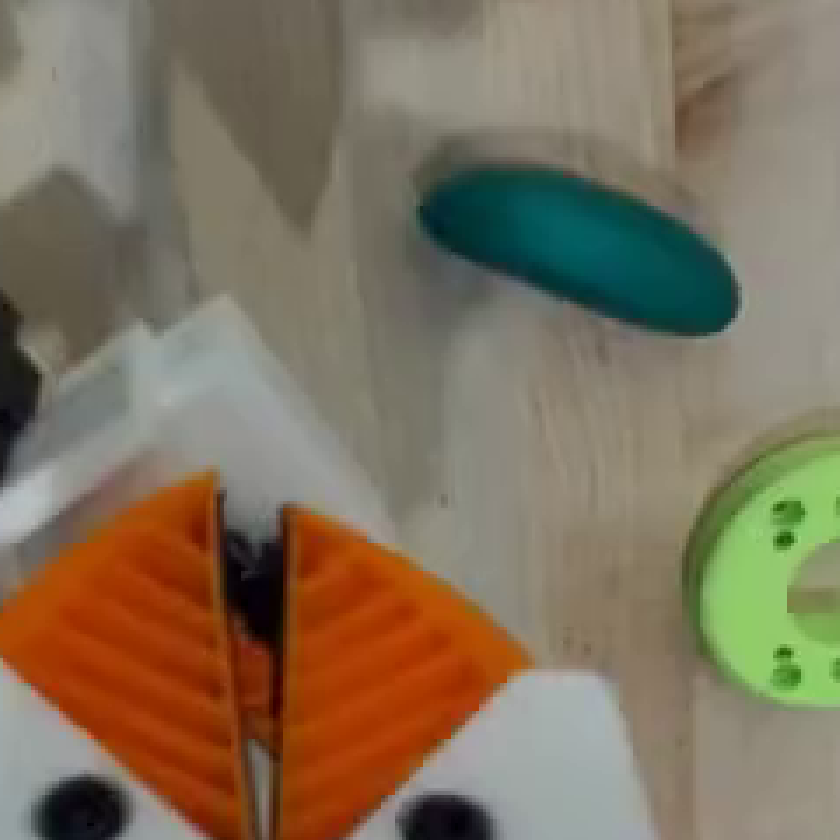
gripper aperture needed for the vegetable in m? Answer in JSON.
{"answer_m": 0.032}
How long does the vegetable measure from end to end in m? Answer in JSON.
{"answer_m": 0.090}
